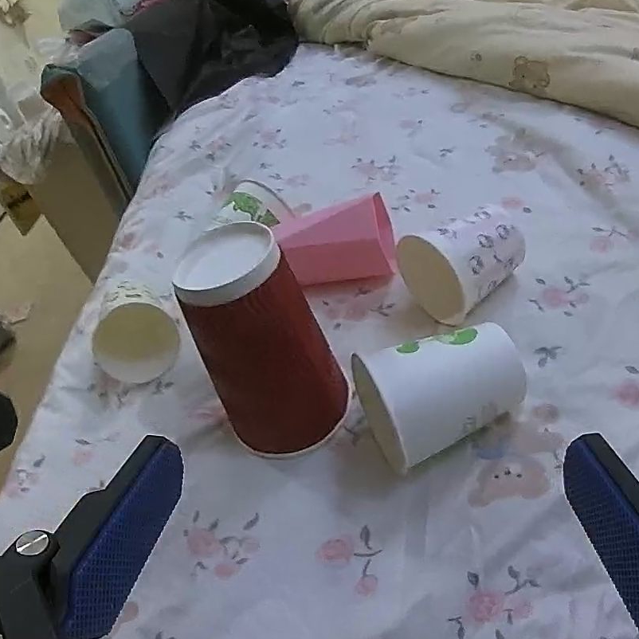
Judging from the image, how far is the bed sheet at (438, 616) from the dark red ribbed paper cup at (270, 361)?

approx. 16 centimetres

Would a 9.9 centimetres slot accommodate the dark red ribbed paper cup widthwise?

yes

